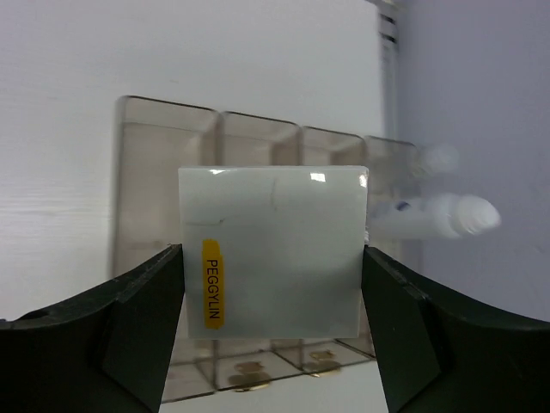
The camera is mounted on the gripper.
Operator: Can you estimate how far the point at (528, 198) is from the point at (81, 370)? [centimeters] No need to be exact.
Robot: 43
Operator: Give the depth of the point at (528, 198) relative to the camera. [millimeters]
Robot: 355
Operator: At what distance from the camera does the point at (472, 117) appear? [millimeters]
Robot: 413
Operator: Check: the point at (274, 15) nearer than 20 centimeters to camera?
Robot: No.
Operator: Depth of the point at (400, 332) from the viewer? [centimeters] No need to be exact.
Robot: 10
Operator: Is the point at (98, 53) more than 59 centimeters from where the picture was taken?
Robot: No.
